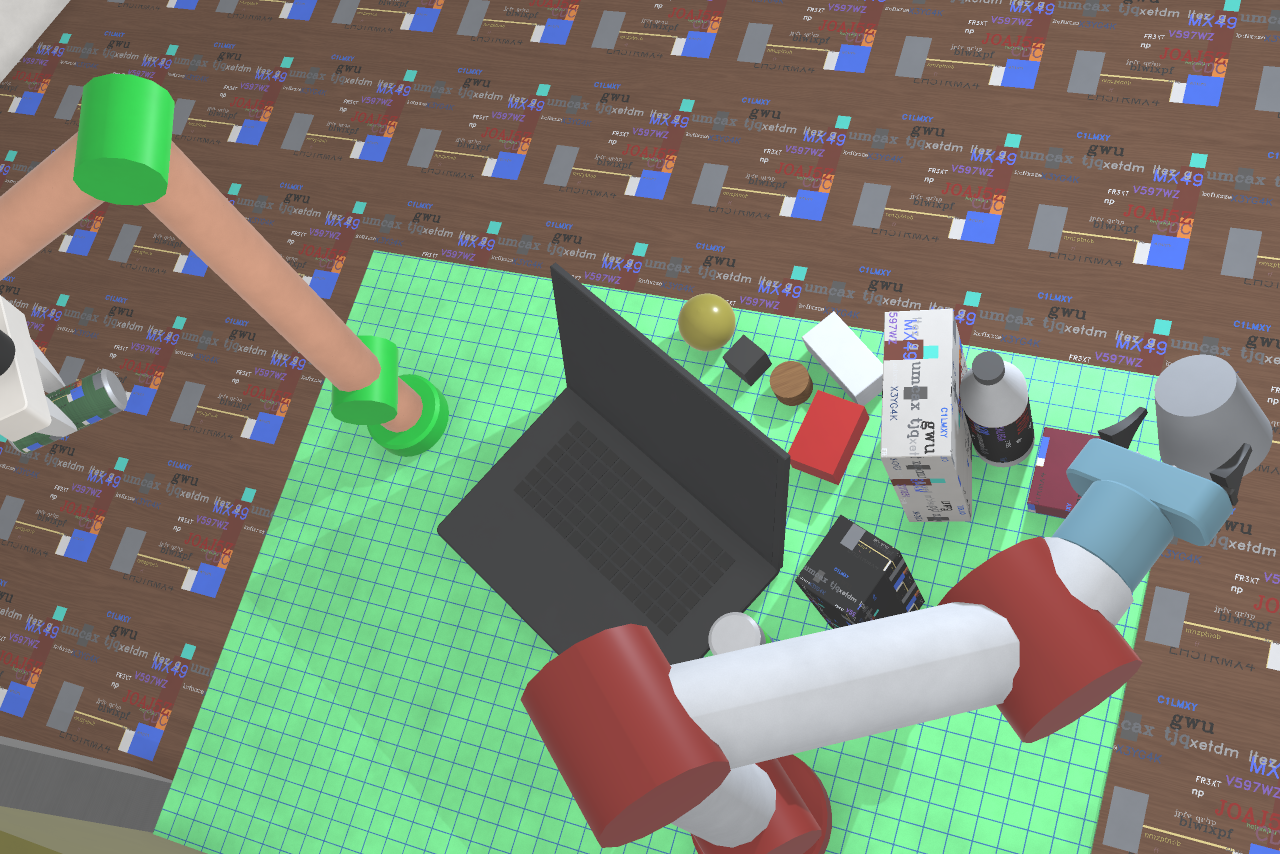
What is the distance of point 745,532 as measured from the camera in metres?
1.600

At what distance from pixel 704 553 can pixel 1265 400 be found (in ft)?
3.714

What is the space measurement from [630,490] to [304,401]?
1311 mm

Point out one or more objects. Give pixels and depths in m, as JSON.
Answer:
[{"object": "block", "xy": [828, 437], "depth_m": 1.605}]

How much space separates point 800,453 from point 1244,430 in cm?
53.1

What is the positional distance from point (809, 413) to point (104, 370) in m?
0.823

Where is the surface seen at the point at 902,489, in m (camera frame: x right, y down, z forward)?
(0.264, 0.063, 1.480)

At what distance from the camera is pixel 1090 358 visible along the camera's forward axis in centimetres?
239.5

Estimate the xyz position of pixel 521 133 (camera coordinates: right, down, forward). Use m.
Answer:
(-0.233, -0.576, 2.894)

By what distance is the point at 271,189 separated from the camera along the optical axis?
3033mm

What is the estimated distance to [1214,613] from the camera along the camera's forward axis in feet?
7.224

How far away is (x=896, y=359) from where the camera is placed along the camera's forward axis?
142.5 centimetres

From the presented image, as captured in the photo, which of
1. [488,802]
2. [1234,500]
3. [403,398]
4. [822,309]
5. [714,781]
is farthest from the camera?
[822,309]

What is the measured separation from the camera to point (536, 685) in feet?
3.461

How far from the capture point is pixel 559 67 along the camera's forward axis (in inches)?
115.09

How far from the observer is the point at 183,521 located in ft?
9.214

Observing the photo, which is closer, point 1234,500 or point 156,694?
point 1234,500

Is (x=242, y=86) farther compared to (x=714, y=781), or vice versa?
(x=242, y=86)
